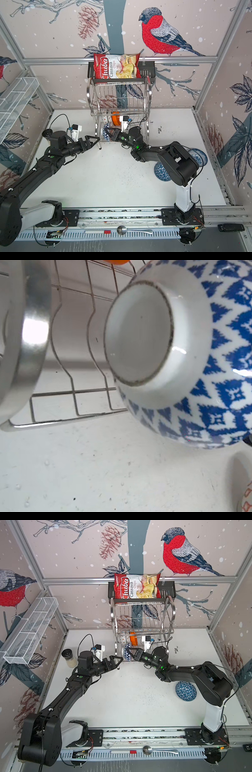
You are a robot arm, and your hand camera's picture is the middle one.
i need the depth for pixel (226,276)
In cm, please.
12.4 cm
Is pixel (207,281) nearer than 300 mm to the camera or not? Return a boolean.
true
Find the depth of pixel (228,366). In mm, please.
119 mm
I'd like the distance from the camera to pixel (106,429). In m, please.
0.317 m
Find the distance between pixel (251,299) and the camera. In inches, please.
4.7 in
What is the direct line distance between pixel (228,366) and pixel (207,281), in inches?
1.5 in
